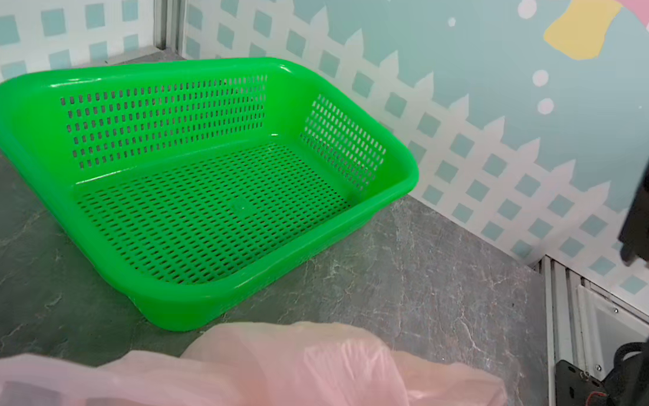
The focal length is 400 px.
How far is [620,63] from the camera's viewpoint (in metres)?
0.479

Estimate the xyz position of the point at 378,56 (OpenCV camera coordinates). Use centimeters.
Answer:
(8.6, -20.3, 62.1)

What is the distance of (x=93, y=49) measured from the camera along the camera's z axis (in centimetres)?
65.4

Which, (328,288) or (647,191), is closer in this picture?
(647,191)

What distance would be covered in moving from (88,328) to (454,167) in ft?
1.725

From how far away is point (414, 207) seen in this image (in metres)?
0.616

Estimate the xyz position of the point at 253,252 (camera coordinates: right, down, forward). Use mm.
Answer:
(-75, 54, 448)

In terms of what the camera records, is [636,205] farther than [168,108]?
No

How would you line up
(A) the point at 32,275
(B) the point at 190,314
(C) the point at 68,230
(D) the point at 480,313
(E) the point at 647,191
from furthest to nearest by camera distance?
1. (D) the point at 480,313
2. (A) the point at 32,275
3. (B) the point at 190,314
4. (C) the point at 68,230
5. (E) the point at 647,191

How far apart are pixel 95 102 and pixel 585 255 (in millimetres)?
692

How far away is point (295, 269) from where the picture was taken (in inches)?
17.79

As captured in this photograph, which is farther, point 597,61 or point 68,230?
point 597,61

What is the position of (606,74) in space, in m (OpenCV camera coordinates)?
(0.368, -0.156, 0.491)

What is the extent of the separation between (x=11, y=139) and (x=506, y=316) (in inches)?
21.17

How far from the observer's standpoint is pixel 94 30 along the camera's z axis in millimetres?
645

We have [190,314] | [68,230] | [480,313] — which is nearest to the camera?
[68,230]

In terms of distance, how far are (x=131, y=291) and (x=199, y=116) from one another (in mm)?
292

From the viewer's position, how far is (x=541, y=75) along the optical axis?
52.6 cm

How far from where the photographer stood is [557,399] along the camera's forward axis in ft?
1.334

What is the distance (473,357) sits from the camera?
429 mm

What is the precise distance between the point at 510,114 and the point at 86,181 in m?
0.538

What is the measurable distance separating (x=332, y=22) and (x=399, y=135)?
0.614 ft

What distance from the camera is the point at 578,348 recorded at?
49.1 centimetres
